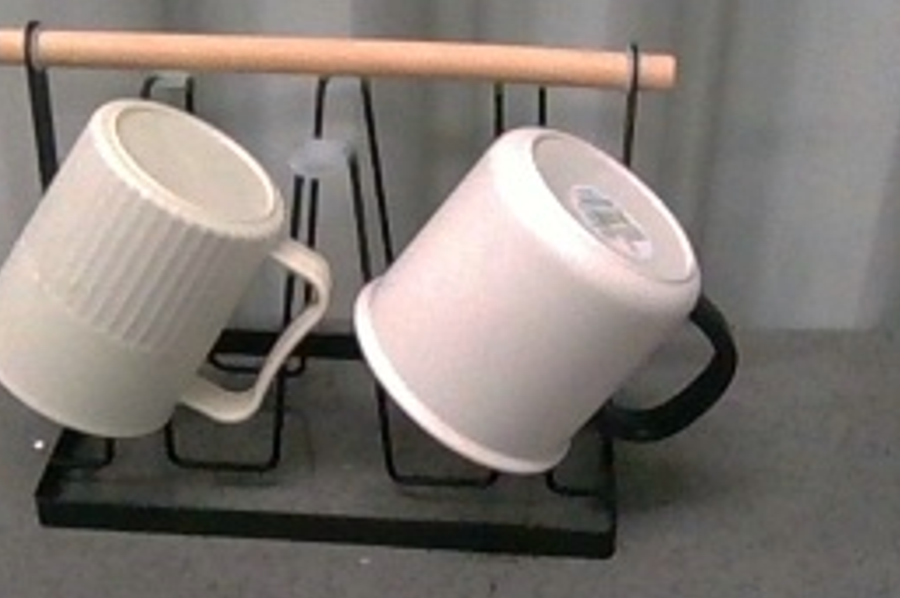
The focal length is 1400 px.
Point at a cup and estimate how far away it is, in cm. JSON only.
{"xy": [148, 236], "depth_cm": 45.8}
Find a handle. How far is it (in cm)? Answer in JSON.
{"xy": [211, 400], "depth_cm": 52.1}
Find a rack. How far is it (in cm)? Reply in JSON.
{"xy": [327, 470], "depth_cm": 57.7}
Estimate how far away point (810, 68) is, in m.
0.65
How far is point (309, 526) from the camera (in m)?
0.54
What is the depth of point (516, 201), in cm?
44.9
